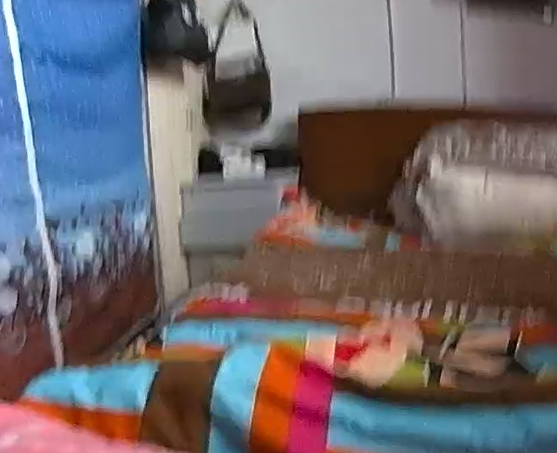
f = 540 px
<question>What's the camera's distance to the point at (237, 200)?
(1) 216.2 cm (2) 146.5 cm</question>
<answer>(1)</answer>
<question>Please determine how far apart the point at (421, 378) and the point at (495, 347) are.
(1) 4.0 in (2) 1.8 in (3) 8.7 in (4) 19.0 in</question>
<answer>(3)</answer>
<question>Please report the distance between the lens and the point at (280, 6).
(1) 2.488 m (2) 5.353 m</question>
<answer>(1)</answer>
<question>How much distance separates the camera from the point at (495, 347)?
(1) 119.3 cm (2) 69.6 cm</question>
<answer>(2)</answer>
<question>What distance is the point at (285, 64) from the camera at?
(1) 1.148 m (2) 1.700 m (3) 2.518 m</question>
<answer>(3)</answer>
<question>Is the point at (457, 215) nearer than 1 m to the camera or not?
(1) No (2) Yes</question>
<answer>(1)</answer>
